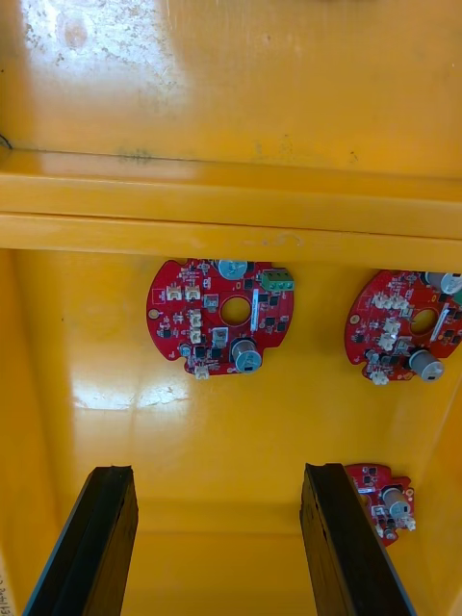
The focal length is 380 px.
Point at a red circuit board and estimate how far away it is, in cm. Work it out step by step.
Location: (170, 328)
Opposite edges: (147, 316), (290, 322)
Size in pixels = sqrt((290 - 147)^2 + (322 - 316)^2) = 143 px
Physical size ≈ 9.1 cm
Depth = focal length * physical size / size in pixels = 380 * 9.1 / 143 = 24.2 cm
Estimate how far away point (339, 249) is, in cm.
16.2
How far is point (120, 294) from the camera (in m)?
0.24
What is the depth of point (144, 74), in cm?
19.1
